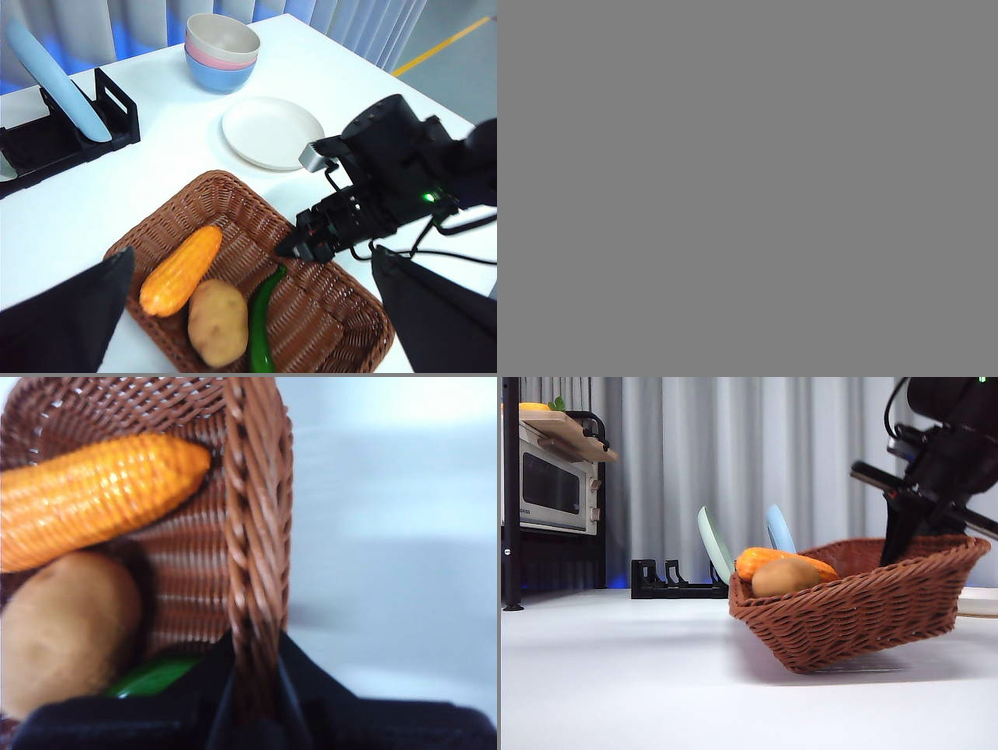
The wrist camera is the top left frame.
[request] The corn @ (180,268) less wide than 3 cm? Return JSON.
[reply] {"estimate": false}
[request] need distance the corn @ (180,268) to the green cucumber @ (260,319)
Report lengths in cm. Return JSON.
[reply] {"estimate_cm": 11.1}
